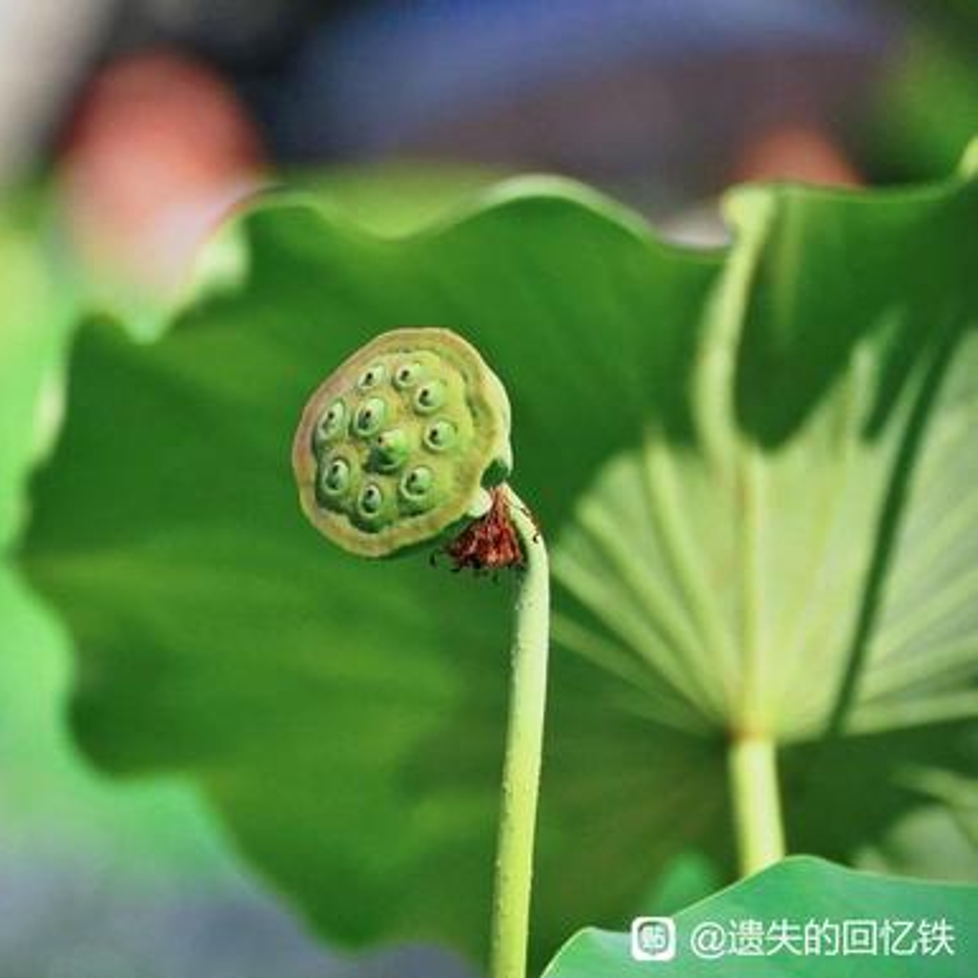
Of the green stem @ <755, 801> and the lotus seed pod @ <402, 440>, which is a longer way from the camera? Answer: I think the green stem.
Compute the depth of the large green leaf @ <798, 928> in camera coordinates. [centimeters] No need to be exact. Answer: Close to 117cm.
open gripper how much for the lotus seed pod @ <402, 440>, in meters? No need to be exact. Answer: 0.07m or so.
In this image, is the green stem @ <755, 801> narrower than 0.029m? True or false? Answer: true
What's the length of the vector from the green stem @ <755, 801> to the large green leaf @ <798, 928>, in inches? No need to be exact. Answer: ~5in
